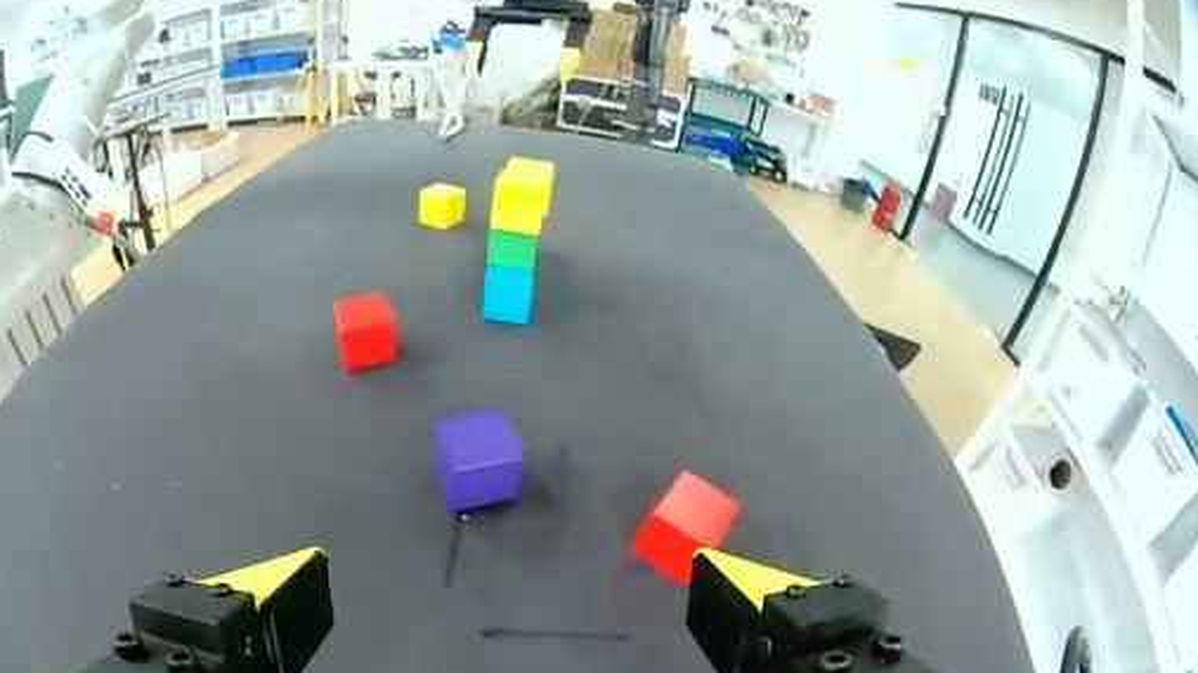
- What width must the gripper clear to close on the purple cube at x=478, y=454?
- 3.3 cm wide.
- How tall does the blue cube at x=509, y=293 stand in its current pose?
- I'd say 2.9 cm.
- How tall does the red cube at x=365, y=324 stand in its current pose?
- Its top is 2.9 cm up.
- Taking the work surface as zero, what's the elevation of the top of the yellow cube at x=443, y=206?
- It reaches 2.9 cm.
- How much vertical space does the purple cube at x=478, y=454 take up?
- Its top is 2.9 cm up.
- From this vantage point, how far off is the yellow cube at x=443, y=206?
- Depth: 41.2 cm.
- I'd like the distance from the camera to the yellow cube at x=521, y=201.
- I'd say 28.0 cm.
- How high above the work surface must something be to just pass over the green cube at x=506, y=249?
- It reaches 5.2 cm.
